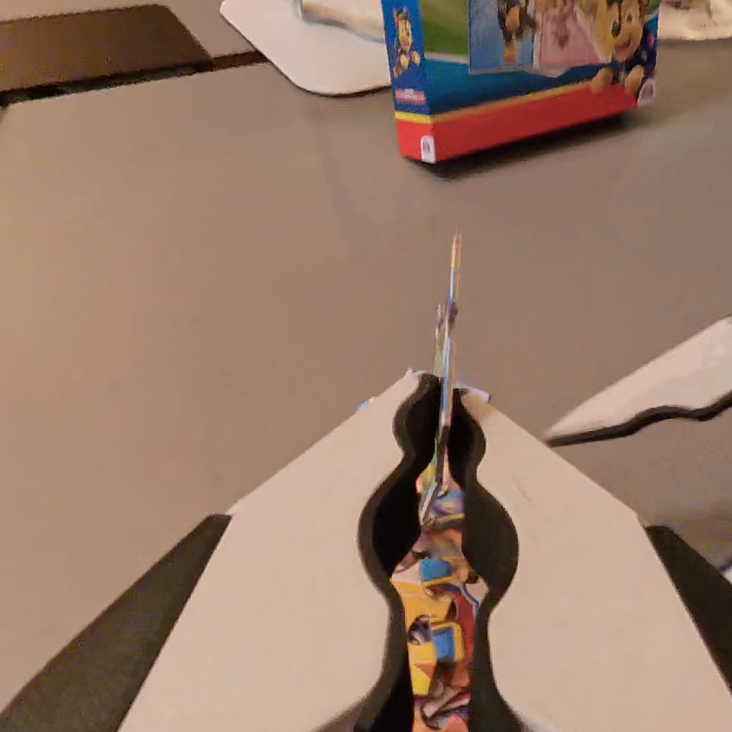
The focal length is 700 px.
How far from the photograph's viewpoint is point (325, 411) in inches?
11.98

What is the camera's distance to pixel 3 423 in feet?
0.98

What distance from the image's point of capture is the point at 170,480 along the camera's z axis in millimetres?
278

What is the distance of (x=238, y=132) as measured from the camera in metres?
0.47

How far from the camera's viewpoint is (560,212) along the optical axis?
0.41 m

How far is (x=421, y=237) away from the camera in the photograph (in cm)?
39.4
